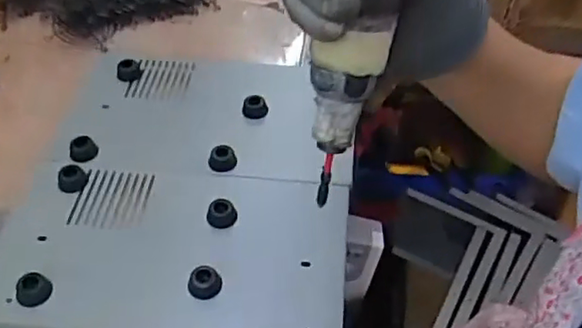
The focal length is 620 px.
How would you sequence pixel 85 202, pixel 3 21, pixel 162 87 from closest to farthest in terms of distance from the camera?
pixel 85 202, pixel 162 87, pixel 3 21

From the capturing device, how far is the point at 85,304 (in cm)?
45.0

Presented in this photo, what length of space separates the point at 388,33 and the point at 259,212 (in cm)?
23.0

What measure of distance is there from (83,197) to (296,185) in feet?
0.584

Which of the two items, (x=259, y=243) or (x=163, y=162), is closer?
(x=259, y=243)

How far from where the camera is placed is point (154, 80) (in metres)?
0.622

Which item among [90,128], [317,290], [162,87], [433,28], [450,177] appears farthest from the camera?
[450,177]

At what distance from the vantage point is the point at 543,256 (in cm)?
88.0

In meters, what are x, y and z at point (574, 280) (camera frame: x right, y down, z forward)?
(0.132, 0.054, 0.286)

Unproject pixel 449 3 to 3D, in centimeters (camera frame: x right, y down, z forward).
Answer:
(8.2, -8.3, 32.0)

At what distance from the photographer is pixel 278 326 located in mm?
441

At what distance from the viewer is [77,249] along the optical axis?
47.9 cm

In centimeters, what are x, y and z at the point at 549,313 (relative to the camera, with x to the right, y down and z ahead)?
(12.3, 7.1, 29.4)

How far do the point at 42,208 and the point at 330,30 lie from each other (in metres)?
0.319

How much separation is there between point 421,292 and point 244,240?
56.5 centimetres

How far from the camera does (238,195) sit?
516 millimetres

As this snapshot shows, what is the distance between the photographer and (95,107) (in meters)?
0.584

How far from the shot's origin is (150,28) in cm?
69.8

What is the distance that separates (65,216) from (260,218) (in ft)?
0.519

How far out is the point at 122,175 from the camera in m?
0.528

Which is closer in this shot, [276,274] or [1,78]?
[276,274]

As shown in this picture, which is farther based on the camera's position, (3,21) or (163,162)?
(3,21)
